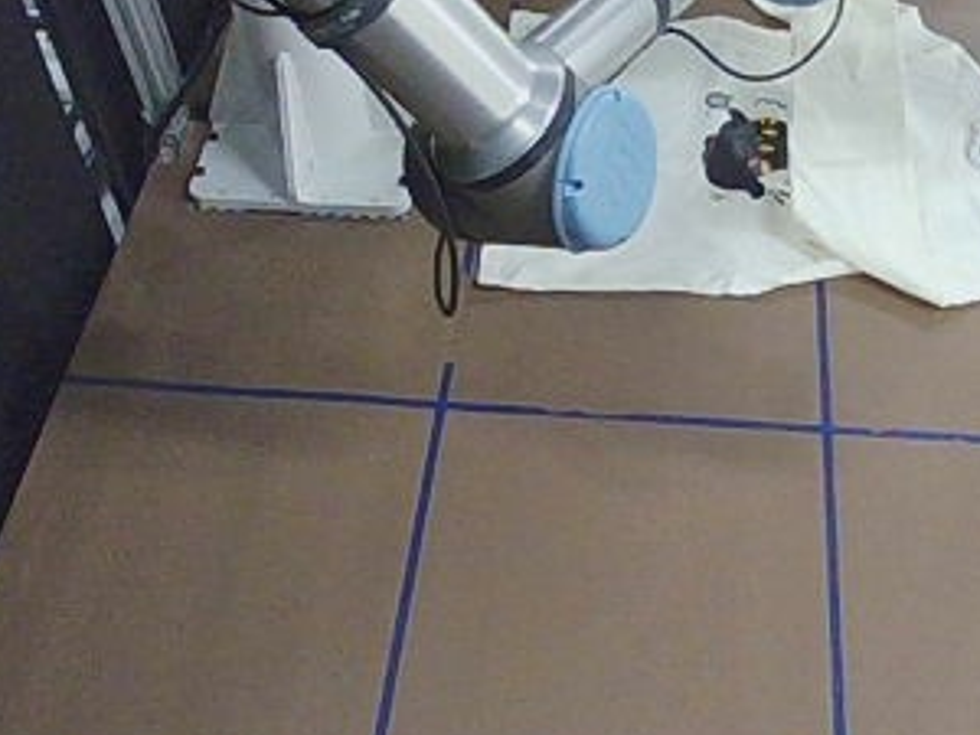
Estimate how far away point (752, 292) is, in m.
1.342
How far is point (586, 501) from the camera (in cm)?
118.4
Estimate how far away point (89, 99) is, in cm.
137.8
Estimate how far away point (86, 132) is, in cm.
138.8
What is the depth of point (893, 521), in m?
1.180
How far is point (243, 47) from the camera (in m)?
1.361
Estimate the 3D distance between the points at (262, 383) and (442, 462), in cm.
21.9
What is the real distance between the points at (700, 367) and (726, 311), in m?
0.082
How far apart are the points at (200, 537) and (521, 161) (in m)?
0.555
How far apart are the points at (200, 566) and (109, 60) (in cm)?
62.2
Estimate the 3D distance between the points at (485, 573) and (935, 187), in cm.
72.8
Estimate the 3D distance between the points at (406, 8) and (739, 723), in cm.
64.9
